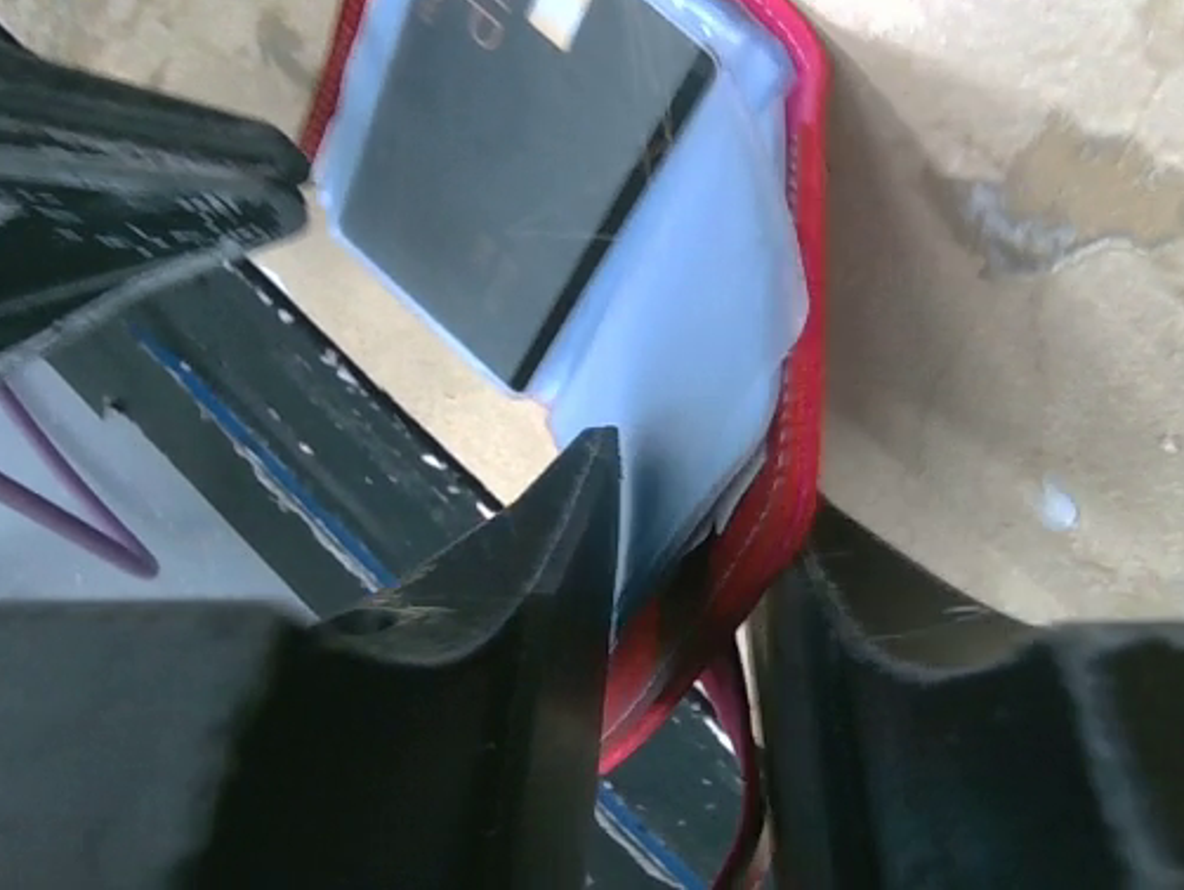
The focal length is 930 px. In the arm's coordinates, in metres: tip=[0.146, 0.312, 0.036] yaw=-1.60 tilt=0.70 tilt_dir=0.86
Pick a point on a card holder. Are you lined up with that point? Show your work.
Card holder: at (673, 640)
Where the gripper would land if lowered vertically: (675, 449)
Offset right in the image ≈ 0.018 m
Offset up in the image ≈ -0.009 m
Image right, in the arm's axes = (cos(yaw), sin(yaw)) = (cos(-1.60), sin(-1.60)) = (-0.029, -1.000)
Image up, in the arm's axes = (-sin(yaw), cos(yaw)) = (1.000, -0.029)
Move = offset right × image right + offset up × image up = 0.018 × (-0.029, -1.000) + (-0.009) × (1.000, -0.029) = (-0.010, -0.018) m
New position = tip + move = (0.146, 0.312) + (-0.010, -0.018) = (0.136, 0.294) m
Distance to move = √((-0.010)² + (-0.018)²) = 0.021 m
Lined up (within 0.02 m)? 0.021 ≥ 0.02, so no
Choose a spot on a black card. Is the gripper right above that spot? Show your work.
Black card: at (536, 97)
Where the gripper would land if lowered vertically: (675, 449)
Offset right in the image ≈ -0.034 m
Offset up in the image ≈ 0.050 m
Image right, in the arm's axes = (cos(yaw), sin(yaw)) = (cos(-1.60), sin(-1.60)) = (-0.029, -1.000)
Image up, in the arm's axes = (-sin(yaw), cos(yaw)) = (1.000, -0.029)
Move = offset right × image right + offset up × image up = -0.034 × (-0.029, -1.000) + 0.050 × (1.000, -0.029) = (0.051, 0.033) m
New position = tip + move = (0.146, 0.312) + (0.051, 0.033) = (0.197, 0.345) m
Distance to move = √(0.051² + 0.033²) = 0.061 m
Lined up (within 0.02 m)? 0.061 ≥ 0.02, so no
